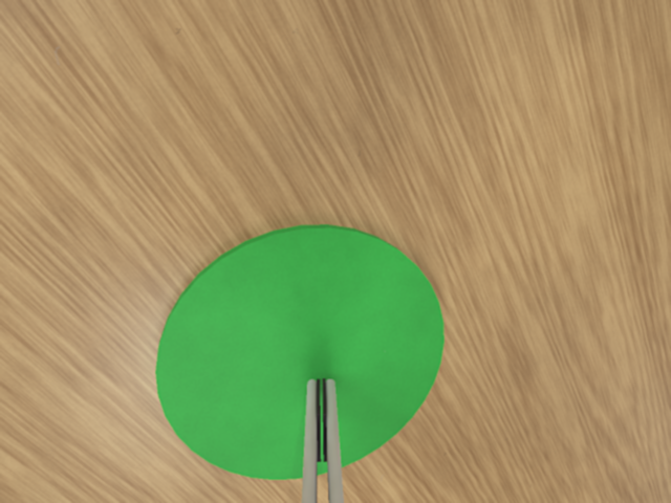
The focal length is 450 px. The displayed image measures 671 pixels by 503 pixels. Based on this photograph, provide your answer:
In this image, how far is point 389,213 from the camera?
0.15 m

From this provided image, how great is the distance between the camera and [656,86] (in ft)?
0.51

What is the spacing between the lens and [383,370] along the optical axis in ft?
0.54

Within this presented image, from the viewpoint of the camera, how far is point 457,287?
0.542 ft

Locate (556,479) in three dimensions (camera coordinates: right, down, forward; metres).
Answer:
(0.110, 0.114, 0.222)

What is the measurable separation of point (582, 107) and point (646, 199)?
5.2cm

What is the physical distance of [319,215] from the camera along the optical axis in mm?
141

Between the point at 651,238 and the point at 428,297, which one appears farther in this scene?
the point at 651,238

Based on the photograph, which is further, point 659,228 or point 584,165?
point 659,228

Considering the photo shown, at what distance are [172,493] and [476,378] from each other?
126mm

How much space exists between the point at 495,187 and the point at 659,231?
8.2cm

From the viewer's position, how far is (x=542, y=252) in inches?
6.67

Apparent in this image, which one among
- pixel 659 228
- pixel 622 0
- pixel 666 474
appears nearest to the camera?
pixel 622 0

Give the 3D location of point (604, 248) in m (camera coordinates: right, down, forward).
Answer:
(0.107, -0.001, 0.177)

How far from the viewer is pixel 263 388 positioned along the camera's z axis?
154 millimetres

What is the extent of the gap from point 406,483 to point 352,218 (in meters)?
0.13

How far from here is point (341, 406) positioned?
0.17m
